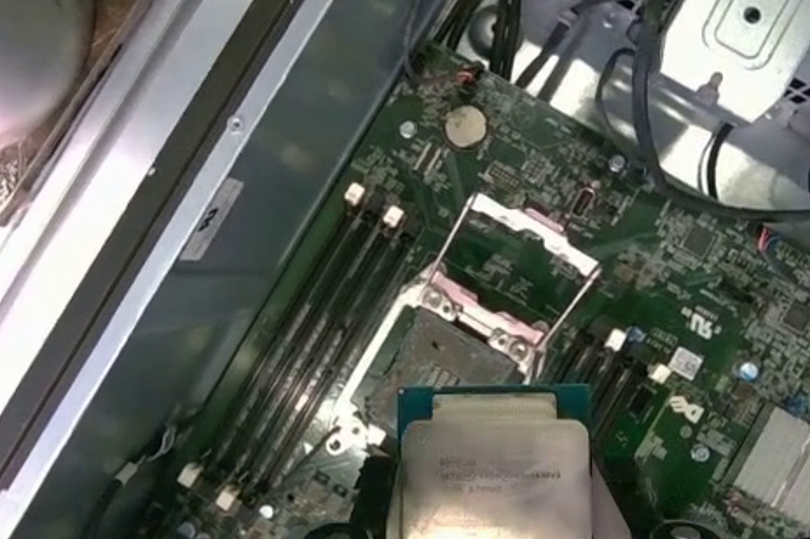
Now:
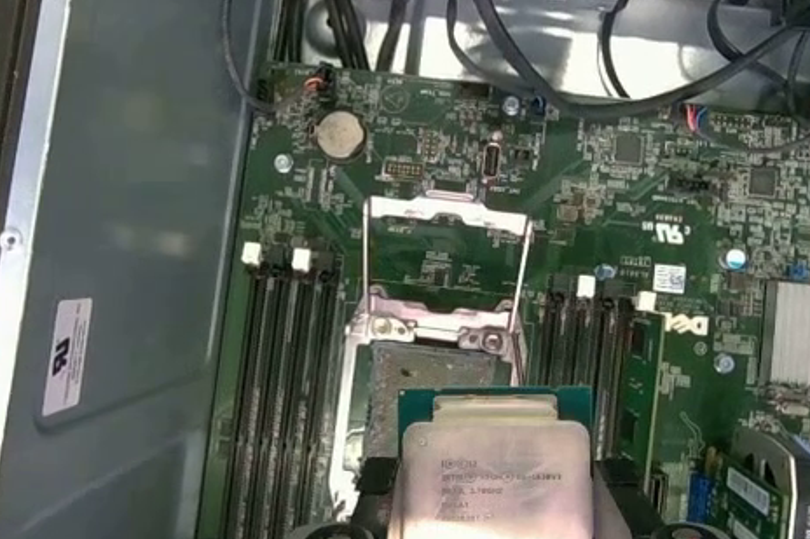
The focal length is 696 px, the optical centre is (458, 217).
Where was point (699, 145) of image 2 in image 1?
[758, 264]
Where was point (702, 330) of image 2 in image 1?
[694, 417]
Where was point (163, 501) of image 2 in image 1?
[199, 362]
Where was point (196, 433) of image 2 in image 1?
[243, 319]
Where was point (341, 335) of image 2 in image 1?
[395, 291]
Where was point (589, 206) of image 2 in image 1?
[644, 274]
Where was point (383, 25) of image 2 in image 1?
[536, 48]
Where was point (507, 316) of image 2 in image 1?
[539, 335]
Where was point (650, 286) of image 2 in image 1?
[667, 363]
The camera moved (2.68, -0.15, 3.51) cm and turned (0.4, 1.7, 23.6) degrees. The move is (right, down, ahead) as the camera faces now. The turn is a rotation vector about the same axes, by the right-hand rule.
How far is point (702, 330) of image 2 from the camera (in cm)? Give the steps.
In image 1: (694, 417)
Lens distortion: small
Without the rotation = (694, 417) rotated by (-0.4, -1.7, -23.6) degrees = (733, 314)
Shift in x = 733 - 702 = 31 px
Pixels from centre = 733 - 458 = 275 px
Depth = (focal length · move right - pixels from centre · move ahead) / shift = (696 · 2.68 - 275 · 3.51) / 31 = (1865.28 - 965.25) / 31 = 900.03 / 31 = 29.0 cm
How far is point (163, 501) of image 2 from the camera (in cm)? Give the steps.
In image 1: (199, 362)
Lens distortion: small
Without the rotation = (199, 362) rotated by (-0.4, -1.7, -23.6) degrees = (257, 465)
Shift in x = 257 - 163 = 94 px
Pixels from centre = 257 - 458 = -201 px
Depth = (focal length · move right - pixels from centre · move ahead) / shift = (696 · 2.68 - (-201) · 3.51) / 94 = (1865.28 - (-705.51)) / 94 = 2570.79 / 94 = 27.3 cm
